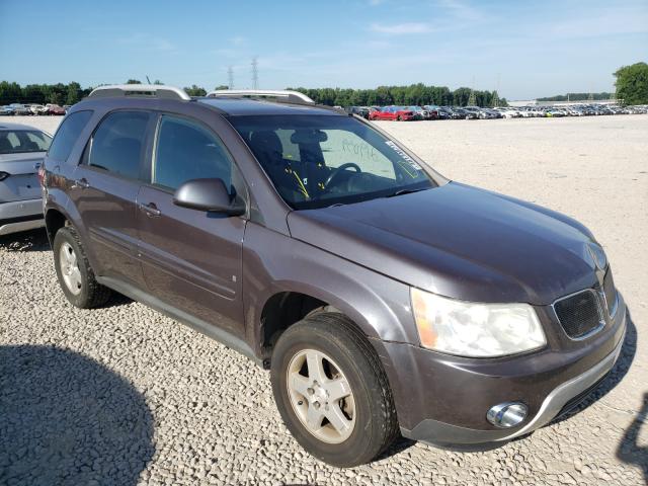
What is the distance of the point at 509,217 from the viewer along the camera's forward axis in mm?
3164

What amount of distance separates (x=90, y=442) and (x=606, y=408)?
3009 millimetres

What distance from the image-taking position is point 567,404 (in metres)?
2.47

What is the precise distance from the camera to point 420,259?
240 centimetres

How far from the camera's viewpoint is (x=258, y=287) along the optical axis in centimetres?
287

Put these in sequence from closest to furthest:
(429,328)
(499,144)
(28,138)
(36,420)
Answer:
(429,328) < (36,420) < (28,138) < (499,144)

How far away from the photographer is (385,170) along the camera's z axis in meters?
3.77

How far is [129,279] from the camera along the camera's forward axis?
156 inches

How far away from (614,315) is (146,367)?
2.99 metres

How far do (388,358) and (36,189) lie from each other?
5.57m

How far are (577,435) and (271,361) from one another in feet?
5.75

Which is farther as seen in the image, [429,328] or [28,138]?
[28,138]

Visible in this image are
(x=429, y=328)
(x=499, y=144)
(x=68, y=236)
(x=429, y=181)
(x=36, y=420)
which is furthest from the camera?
(x=499, y=144)

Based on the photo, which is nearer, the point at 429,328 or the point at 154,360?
the point at 429,328

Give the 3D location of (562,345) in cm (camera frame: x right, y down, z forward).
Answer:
(107, 46, 238)

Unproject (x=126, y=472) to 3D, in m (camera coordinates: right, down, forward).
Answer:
(-1.00, 1.16, 2.68)

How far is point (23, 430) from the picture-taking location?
3016 mm

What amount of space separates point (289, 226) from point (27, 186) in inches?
191

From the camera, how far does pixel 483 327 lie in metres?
2.27

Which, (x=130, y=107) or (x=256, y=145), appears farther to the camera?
(x=130, y=107)

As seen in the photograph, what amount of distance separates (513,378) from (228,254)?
164cm

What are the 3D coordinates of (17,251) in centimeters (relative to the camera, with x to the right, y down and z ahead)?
(-382, 11, 661)

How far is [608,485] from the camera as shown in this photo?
2582 mm
